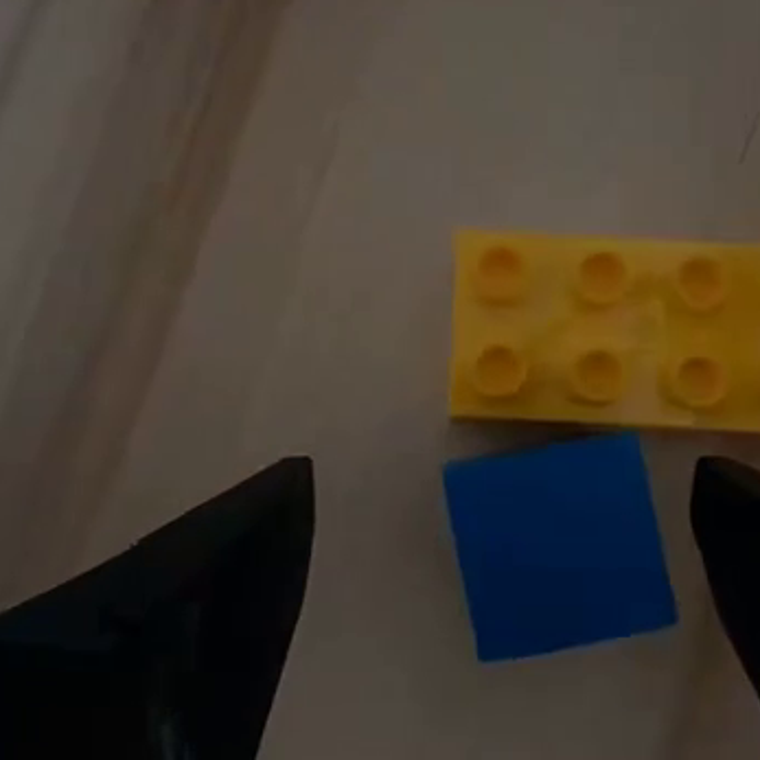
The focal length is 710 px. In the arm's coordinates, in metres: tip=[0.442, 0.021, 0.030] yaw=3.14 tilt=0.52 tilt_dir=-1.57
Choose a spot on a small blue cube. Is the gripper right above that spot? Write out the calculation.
Small blue cube: at (557, 546)
Where the gripper would land: (513, 495)
Offset right in the picture ≈ 0.006 m
Offset up in the picture ≈ -0.008 m
Picture right, in the arm's axes = (cos(yaw), sin(yaw)) = (cos(3.14), sin(3.14)) = (-1.000, 0.002)
Picture up, in the arm's axes = (-sin(yaw), cos(yaw)) = (-0.002, -1.000)
Move = offset right × picture right + offset up × picture up = 0.006 × (-1.000, 0.002) + (-0.008) × (-0.002, -1.000) = (-0.006, 0.008) m
Target = tip + move = (0.442, 0.021) + (-0.006, 0.008) = (0.436, 0.029) m
Distance to move = √((-0.006)² + 0.008²) = 0.010 m
Lined up (within 0.02 m)? 0.010 < 0.02, so yes
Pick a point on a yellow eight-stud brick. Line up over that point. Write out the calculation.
Yellow eight-stud brick: at (640, 329)
Where the gripper would land: (513, 495)
Offset right in the picture ≈ 0.022 m
Offset up in the picture ≈ 0.027 m
Picture right, in the arm's axes = (cos(yaw), sin(yaw)) = (cos(3.14), sin(3.14)) = (-1.000, 0.002)
Picture up, in the arm's axes = (-sin(yaw), cos(yaw)) = (-0.002, -1.000)
Move = offset right × picture right + offset up × picture up = 0.022 × (-1.000, 0.002) + 0.027 × (-0.002, -1.000) = (-0.022, -0.027) m
Target = tip + move = (0.442, 0.021) + (-0.022, -0.027) = (0.420, -0.006) m
Distance to move = √((-0.022)² + (-0.027)²) = 0.035 m
Already lined up (within 0.02 m)? 0.035 ≥ 0.02, so no
